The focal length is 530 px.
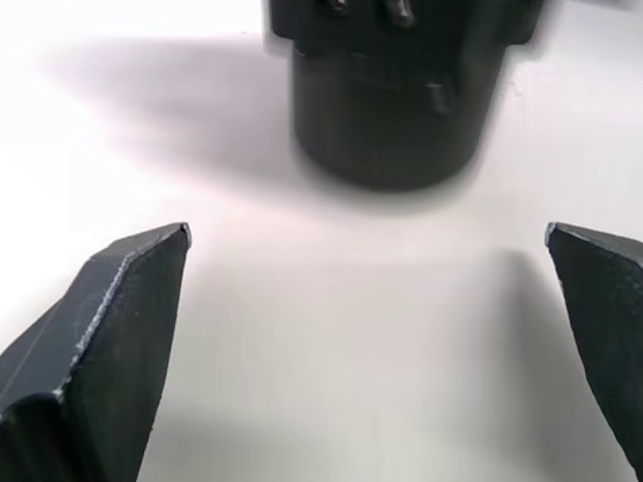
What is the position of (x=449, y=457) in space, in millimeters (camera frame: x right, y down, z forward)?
(20, 34, 86)

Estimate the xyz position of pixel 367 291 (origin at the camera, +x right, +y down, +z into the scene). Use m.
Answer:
(0.009, 0.010, 0.104)

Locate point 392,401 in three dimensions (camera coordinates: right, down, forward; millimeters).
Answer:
(12, 27, 91)

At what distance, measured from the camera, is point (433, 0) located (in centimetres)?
7.3

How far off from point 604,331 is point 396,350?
3.4 cm

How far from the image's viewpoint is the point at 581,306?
86mm

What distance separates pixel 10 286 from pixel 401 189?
0.08 meters

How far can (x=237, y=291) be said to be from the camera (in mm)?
103

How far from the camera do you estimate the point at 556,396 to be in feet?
0.30

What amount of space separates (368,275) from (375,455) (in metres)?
0.03

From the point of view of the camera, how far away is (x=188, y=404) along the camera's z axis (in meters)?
0.09

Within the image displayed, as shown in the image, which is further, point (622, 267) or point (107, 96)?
point (107, 96)

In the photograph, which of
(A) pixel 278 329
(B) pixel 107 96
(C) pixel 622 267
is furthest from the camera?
(B) pixel 107 96

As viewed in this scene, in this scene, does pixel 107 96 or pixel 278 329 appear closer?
pixel 278 329

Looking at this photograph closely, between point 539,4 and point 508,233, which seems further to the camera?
point 508,233

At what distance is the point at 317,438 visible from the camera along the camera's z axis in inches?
3.44

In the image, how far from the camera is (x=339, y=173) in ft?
0.40

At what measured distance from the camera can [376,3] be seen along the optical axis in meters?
0.07

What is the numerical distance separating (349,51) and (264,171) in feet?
0.15

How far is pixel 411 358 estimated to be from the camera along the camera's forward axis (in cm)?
9.6

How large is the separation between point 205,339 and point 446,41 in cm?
6.5

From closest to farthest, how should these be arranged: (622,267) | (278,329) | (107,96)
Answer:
(622,267)
(278,329)
(107,96)
